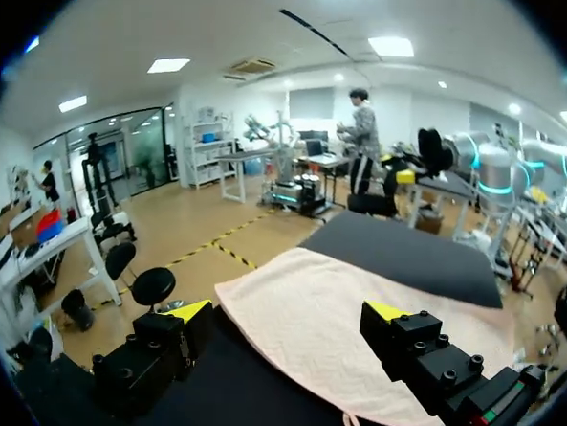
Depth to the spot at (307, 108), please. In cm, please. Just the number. 420
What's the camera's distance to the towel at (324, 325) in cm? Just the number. 34
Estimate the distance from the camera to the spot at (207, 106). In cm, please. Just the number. 321
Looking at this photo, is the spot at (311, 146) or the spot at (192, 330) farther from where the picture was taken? spot at (311, 146)
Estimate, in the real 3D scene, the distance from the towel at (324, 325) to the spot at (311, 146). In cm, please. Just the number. 216
